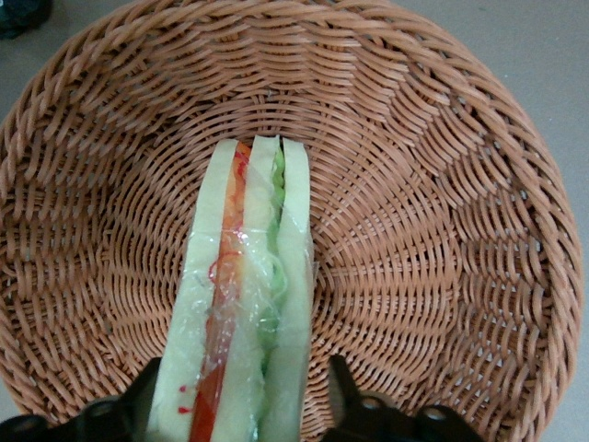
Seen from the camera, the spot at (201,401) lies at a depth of 0.106 m.
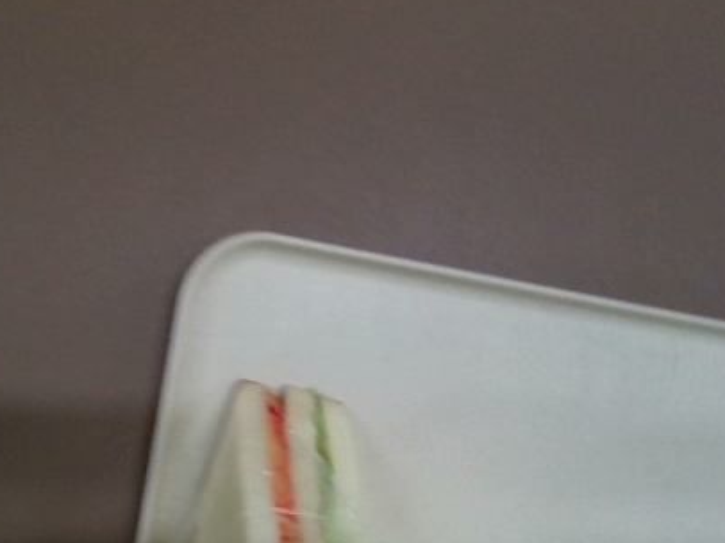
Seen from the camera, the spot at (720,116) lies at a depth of 0.358 m.
